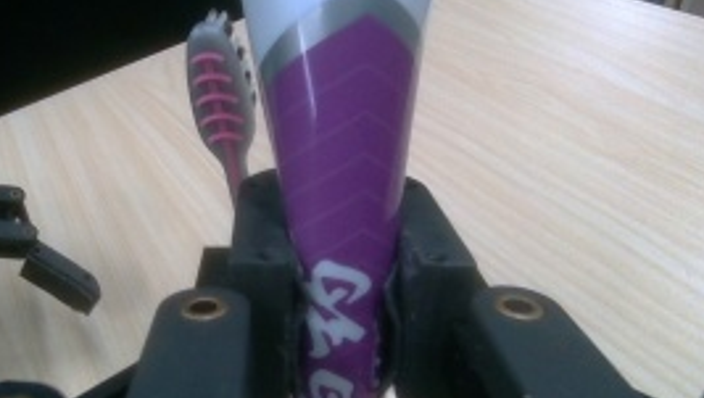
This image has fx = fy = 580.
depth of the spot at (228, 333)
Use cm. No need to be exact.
roughly 6 centimetres
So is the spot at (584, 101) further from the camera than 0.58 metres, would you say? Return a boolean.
false
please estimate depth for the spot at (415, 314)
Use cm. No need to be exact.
roughly 8 centimetres
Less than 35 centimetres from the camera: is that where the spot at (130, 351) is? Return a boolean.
true
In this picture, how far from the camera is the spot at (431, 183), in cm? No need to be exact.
roughly 35 centimetres
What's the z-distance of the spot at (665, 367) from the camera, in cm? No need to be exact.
roughly 26 centimetres
